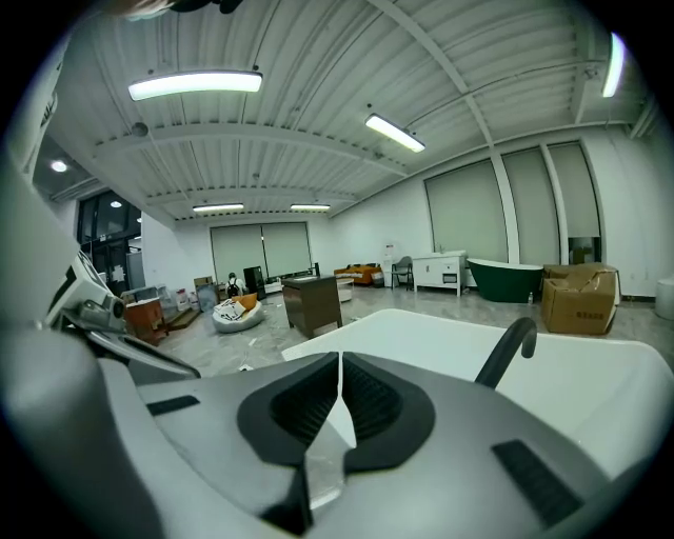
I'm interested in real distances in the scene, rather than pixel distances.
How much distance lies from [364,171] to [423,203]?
1587 millimetres

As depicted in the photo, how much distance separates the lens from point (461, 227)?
2.77 meters

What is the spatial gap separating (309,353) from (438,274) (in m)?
3.00

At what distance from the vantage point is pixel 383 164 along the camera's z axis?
280.6cm

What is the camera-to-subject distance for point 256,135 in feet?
5.03

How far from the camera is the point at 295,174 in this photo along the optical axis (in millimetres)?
3068

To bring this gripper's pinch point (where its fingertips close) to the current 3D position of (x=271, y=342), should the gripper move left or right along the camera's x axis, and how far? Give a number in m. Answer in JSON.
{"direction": "left", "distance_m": 0.891}

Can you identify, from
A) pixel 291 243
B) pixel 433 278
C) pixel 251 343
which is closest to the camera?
pixel 251 343

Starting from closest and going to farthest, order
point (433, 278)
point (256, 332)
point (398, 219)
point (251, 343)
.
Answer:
point (251, 343)
point (256, 332)
point (433, 278)
point (398, 219)

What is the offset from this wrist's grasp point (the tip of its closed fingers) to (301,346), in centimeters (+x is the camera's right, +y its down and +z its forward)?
(-17.1, 29.4, 58.5)

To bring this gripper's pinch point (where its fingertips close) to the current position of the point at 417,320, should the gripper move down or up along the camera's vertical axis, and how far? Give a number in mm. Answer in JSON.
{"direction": "down", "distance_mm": 220}

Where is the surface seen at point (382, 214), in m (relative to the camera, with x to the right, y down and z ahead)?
(1.256, -1.711, 4.401)

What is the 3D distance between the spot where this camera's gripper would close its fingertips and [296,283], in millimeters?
1657

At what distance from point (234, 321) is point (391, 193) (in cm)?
471.8

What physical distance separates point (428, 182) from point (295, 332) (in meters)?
4.17

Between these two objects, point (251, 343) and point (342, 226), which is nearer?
point (251, 343)

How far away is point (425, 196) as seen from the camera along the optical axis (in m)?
3.25

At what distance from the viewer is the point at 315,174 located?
3.23m

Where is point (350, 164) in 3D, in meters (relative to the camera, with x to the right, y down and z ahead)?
(0.220, -2.302, 3.001)

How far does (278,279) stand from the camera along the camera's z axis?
5.36m

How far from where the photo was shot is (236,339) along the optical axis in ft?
6.61

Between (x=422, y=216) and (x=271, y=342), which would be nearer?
(x=271, y=342)

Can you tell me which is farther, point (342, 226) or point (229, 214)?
point (342, 226)

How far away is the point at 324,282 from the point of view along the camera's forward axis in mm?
1775

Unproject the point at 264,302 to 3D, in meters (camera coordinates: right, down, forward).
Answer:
(-2.074, 0.831, 4.122)

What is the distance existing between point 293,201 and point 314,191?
847 millimetres

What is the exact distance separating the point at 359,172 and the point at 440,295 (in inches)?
127.92
